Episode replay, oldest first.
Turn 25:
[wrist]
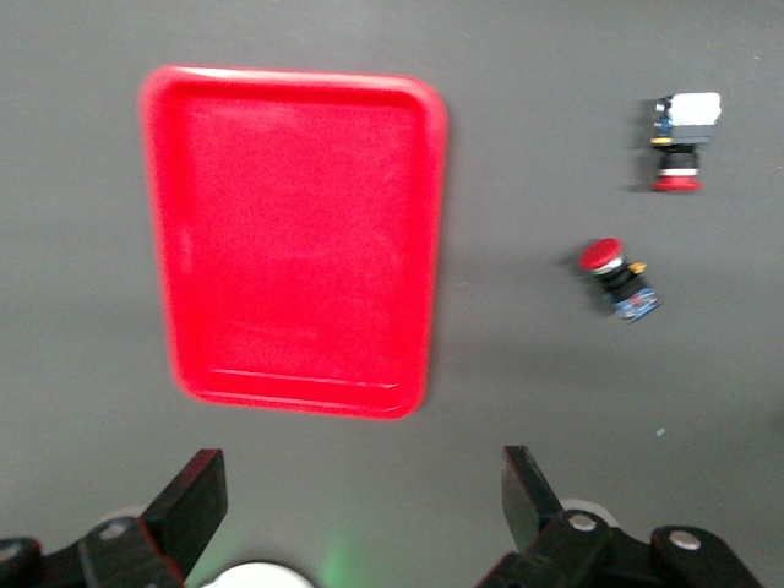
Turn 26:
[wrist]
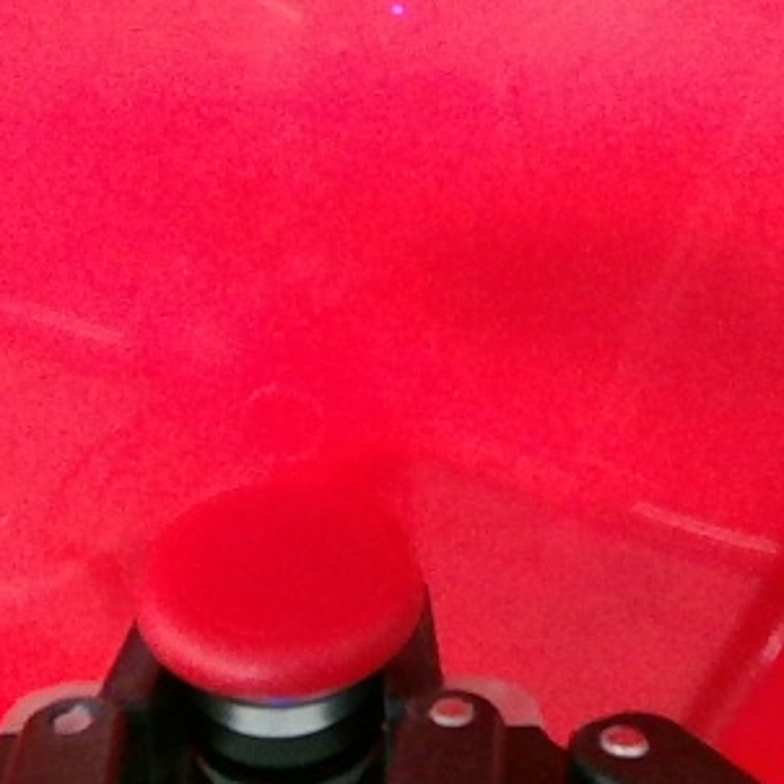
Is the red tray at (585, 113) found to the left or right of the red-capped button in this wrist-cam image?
right
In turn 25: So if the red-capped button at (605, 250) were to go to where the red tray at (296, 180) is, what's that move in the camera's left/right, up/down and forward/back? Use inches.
left: 11.2, up: 2.7, forward: 0.9
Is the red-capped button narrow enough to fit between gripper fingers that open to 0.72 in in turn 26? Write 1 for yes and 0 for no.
0
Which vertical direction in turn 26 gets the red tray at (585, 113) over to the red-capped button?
down
